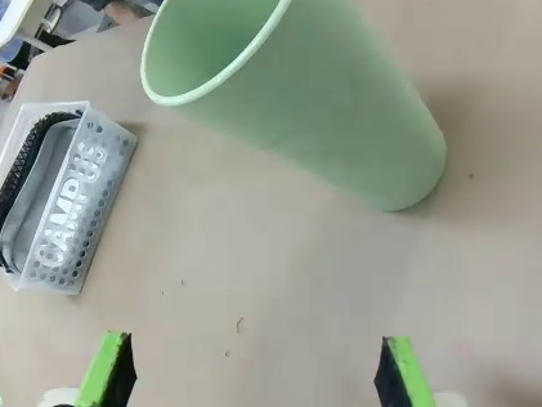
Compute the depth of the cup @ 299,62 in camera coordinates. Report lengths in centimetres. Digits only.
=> 15.3
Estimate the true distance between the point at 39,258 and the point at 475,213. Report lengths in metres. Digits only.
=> 0.412
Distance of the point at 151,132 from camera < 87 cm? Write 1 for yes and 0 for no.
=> 1
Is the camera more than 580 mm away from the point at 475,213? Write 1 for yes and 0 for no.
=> 0
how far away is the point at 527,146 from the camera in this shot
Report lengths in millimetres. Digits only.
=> 227
